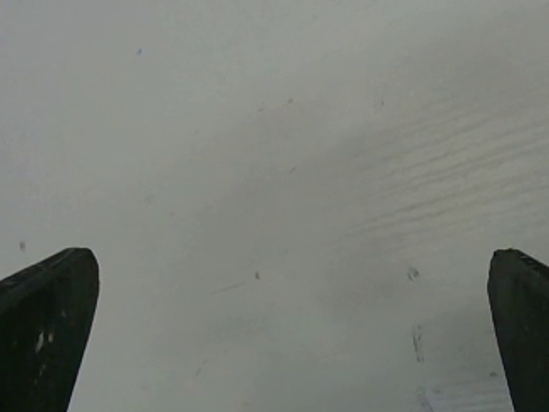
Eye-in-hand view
Could you figure out which of pixel (123, 362) and pixel (412, 12) is farther away? Reply in plain English. I think pixel (123, 362).
Taking depth into account, what's the distance between pixel (123, 362) and pixel (427, 320)? Reply in plain English. Around 13.3 centimeters.
which one is more distant pixel (427, 320) or pixel (226, 370)
Reply in plain English. pixel (226, 370)
What's the camera's distance to pixel (188, 175)? Reply in plain English. About 26.5 centimeters.
